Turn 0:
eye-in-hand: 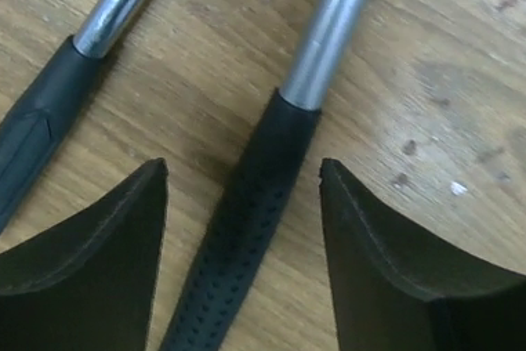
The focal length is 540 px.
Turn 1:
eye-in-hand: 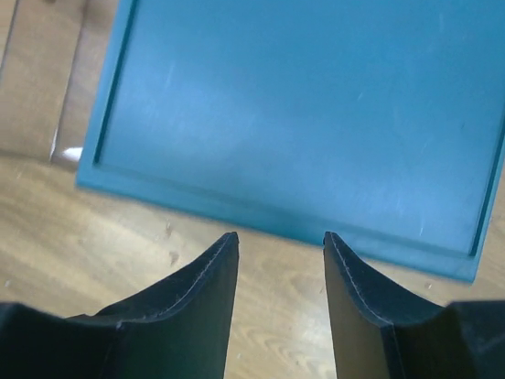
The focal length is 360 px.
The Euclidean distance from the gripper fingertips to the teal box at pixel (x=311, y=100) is 91 mm.
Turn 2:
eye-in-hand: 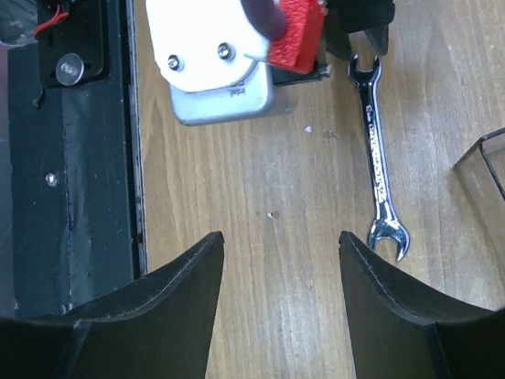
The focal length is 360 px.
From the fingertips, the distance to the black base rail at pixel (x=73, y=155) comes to 265 mm.
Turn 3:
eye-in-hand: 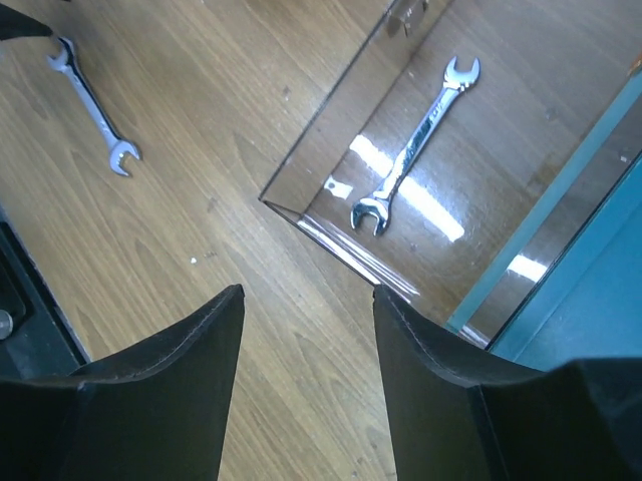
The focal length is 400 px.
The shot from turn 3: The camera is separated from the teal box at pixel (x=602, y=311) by 124 mm.
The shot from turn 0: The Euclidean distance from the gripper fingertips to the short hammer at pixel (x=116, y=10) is 55 mm.
